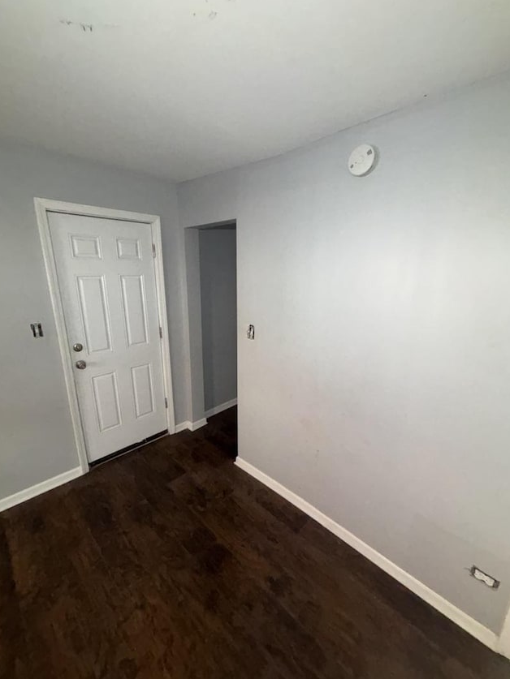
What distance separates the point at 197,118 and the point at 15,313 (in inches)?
63.8

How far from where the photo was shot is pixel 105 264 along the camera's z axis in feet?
7.15

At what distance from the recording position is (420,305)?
4.26 feet

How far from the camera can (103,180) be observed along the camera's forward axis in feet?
6.80

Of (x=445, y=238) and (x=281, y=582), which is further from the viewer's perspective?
(x=281, y=582)

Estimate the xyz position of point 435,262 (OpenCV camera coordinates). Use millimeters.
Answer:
(785, -334, 1238)

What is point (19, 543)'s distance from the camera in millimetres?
1713

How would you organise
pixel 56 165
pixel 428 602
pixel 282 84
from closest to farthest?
pixel 282 84 → pixel 428 602 → pixel 56 165

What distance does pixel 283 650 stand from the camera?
125 centimetres

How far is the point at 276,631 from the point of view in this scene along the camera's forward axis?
1.32m

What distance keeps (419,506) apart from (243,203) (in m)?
2.08

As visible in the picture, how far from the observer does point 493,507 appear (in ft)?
3.99

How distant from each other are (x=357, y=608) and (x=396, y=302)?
1.54 m

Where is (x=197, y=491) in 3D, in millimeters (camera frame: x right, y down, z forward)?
(-434, 1150, 2135)

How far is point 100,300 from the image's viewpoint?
7.20 feet

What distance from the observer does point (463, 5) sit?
30.3 inches

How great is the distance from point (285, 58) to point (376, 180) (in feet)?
2.12

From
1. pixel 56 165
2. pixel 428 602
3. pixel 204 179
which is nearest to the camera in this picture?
pixel 428 602

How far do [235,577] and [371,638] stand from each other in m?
0.70

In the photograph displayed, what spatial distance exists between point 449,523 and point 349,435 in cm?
58

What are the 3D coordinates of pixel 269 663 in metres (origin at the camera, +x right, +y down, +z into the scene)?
(0.06, 1.39, 1.21)

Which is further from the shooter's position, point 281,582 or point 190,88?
point 281,582

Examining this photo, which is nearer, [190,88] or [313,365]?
[190,88]
